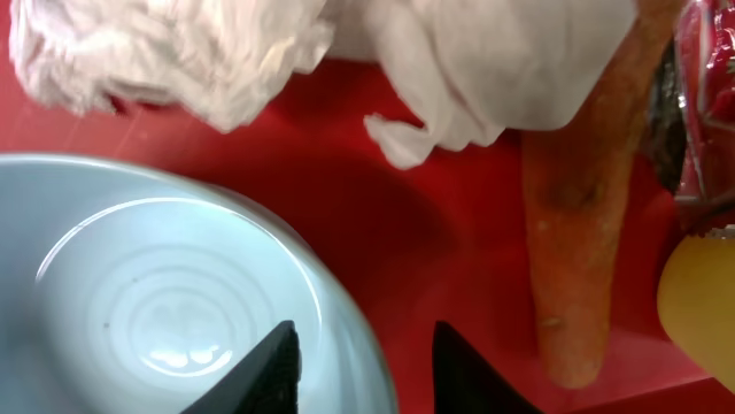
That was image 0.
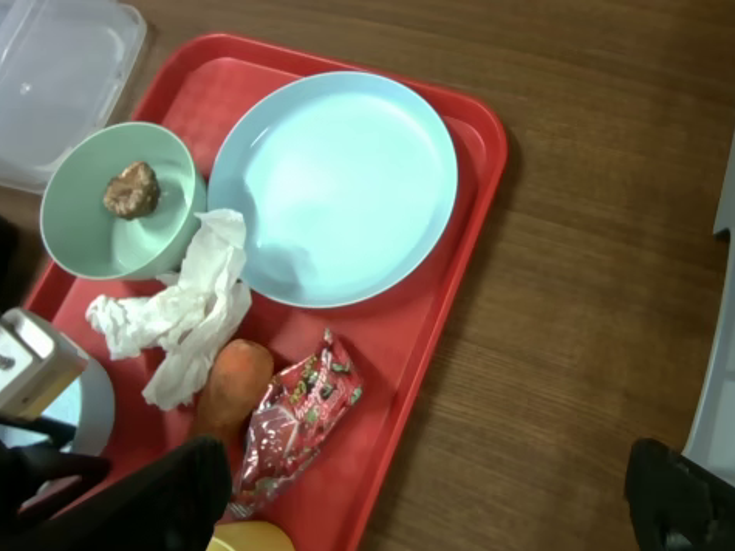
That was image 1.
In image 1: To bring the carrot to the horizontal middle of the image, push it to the right.
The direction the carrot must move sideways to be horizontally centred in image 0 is left.
